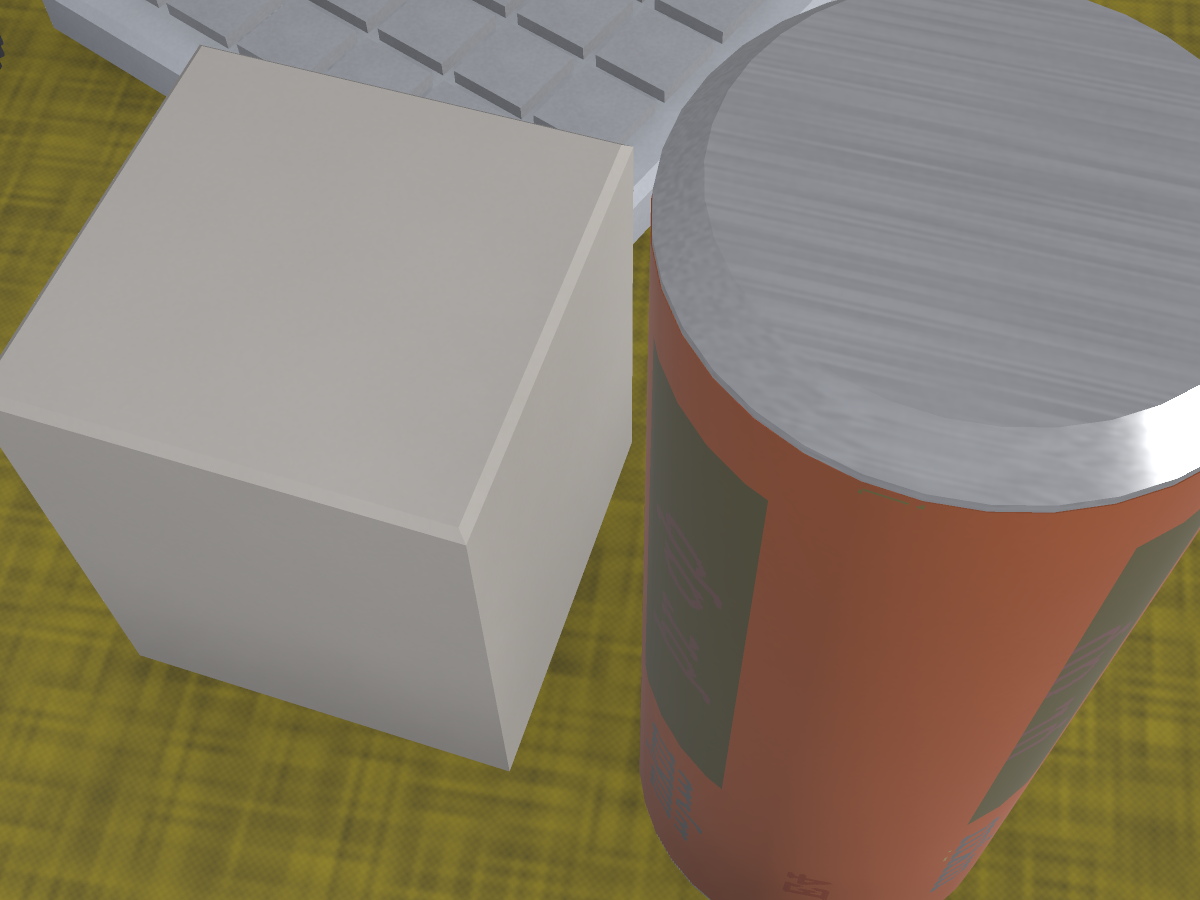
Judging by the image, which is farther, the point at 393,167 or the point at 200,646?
the point at 200,646

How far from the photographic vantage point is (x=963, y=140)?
4.75 inches

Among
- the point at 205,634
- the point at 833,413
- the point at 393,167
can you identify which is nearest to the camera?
the point at 833,413

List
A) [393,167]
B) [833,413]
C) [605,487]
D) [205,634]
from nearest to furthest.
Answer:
[833,413]
[393,167]
[205,634]
[605,487]

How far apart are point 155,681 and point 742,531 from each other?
14.4cm

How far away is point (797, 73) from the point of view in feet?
0.41

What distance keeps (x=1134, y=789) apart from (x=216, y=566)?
0.14m

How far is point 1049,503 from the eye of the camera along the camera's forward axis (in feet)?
0.35

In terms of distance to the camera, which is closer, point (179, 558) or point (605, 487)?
point (179, 558)

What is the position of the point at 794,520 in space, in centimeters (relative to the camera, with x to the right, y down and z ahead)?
(1.5, 0.6, 12.0)

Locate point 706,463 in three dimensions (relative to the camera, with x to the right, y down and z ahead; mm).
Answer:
(9, 1, 126)

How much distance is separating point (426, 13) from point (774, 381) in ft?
0.67

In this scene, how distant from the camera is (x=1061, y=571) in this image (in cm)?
11.8

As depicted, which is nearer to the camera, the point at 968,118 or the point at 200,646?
the point at 968,118

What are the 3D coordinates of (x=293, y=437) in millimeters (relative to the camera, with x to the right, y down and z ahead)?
(-35, -1, 176)

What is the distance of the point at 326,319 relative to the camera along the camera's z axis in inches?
7.26

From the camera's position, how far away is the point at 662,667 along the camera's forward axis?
17.3cm

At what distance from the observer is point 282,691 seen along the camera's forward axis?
0.772 ft

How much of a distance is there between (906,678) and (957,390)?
0.119 ft

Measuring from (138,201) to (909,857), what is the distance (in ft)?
0.41

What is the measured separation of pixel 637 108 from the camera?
0.923 ft

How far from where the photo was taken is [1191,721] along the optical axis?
9.30 inches

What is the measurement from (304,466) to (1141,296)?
9.6 cm
